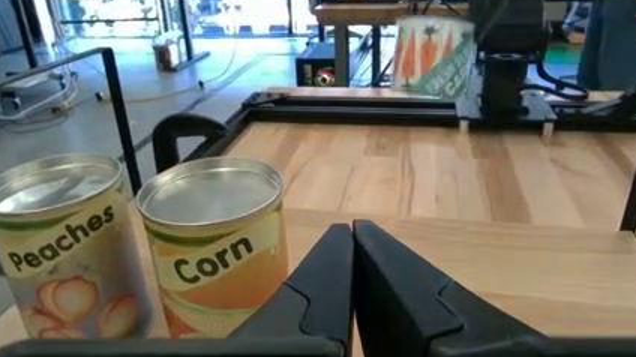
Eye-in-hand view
Where along the depth axis is the spot at x=294, y=255, counting from the camera? Use metres.
Answer:
Approximately 0.36m.
Where along the depth axis is the table at pixel x=464, y=168, counting from the camera? Use metres.
Answer:
Approximately 0.56m.
Where along the depth axis is the spot at x=179, y=24, counting from the camera? Use metres.
Answer:
Approximately 4.05m.
Where along the depth axis is the spot at x=330, y=20, counting from the camera? Use metres.
Answer:
Approximately 1.88m.
Where along the depth axis is the spot at x=231, y=98, counting from the camera? Use metres.
Answer:
Approximately 3.16m.
